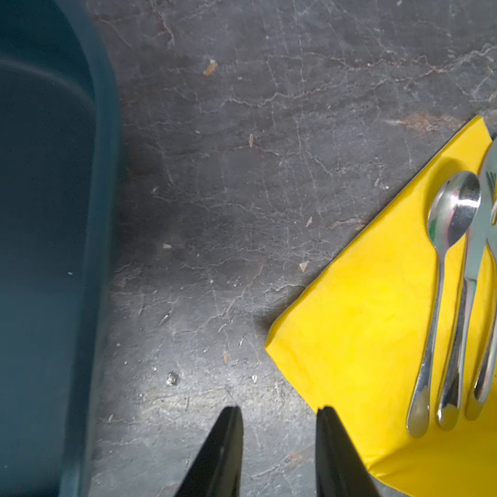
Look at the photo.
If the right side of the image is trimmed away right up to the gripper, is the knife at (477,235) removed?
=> yes
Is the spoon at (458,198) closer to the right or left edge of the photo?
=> right
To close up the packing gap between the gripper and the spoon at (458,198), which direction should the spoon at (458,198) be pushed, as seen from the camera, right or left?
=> left
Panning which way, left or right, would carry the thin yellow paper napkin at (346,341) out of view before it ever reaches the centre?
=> left
